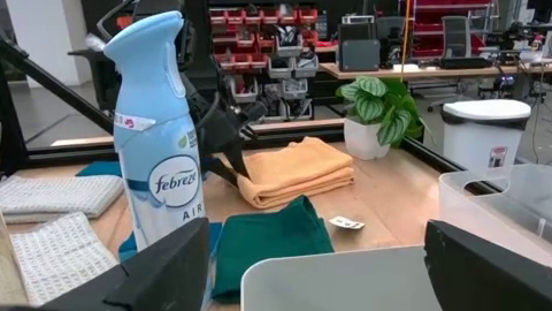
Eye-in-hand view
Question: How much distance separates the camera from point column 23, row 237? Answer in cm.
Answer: about 43.0 centimeters

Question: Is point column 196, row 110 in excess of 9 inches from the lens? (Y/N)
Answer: Y

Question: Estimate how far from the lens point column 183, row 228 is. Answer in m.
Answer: about 0.098 meters

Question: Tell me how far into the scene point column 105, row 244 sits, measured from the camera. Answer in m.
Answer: about 0.442 meters

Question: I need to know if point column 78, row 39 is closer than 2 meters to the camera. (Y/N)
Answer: N

